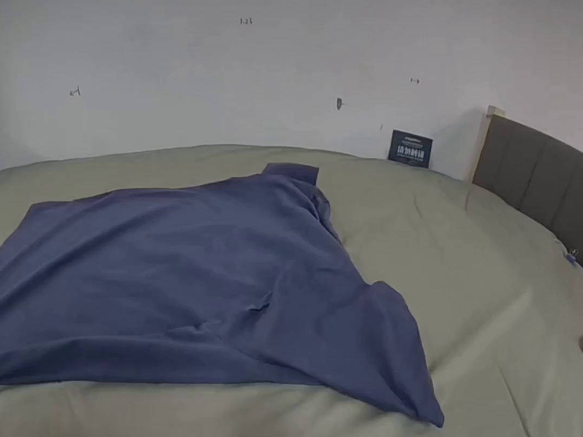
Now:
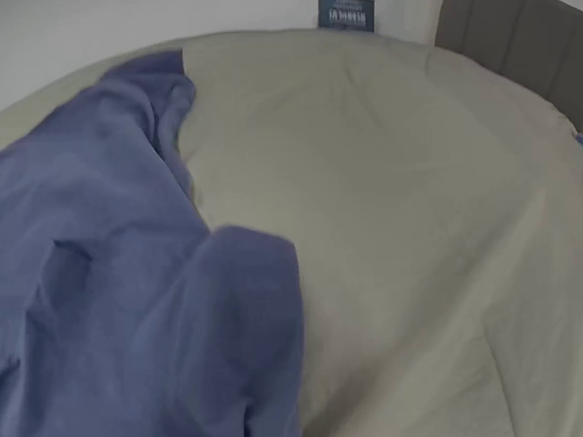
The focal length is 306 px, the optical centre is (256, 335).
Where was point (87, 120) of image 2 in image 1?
[266, 198]
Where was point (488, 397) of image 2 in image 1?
[494, 376]
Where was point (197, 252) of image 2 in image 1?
[366, 291]
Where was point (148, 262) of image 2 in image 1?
[340, 290]
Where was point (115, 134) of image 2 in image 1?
[299, 217]
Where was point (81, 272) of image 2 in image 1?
[298, 285]
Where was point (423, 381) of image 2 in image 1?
[463, 363]
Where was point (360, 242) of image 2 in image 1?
[432, 305]
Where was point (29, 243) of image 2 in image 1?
[251, 260]
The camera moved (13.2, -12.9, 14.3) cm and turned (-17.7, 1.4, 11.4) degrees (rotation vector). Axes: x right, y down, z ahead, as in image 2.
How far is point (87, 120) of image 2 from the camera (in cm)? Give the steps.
Same point in image 1: (266, 198)
Lens distortion: too large to triangulate
Estimated depth ≈ 24.8 cm
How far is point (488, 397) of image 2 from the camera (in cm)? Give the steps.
Same point in image 1: (494, 376)
Lens distortion: too large to triangulate
Estimated depth ≈ 13.8 cm
